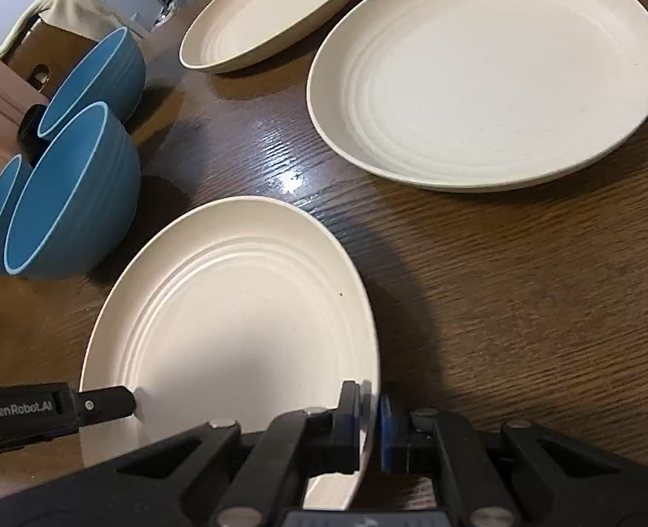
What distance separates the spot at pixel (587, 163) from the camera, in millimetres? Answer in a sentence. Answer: The spot at pixel (587, 163) lies at roughly 134 mm from the camera.
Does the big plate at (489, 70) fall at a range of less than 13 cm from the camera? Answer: no
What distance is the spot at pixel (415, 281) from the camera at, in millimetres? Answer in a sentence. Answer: Seen from the camera, the spot at pixel (415, 281) lies at a depth of 176 mm.
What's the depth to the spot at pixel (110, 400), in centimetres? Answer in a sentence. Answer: Along the camera's viewing axis, the spot at pixel (110, 400) is 18.1 cm out.
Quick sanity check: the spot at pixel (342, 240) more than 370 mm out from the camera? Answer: no
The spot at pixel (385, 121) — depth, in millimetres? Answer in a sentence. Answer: From the viewpoint of this photo, the spot at pixel (385, 121) is 209 mm away.
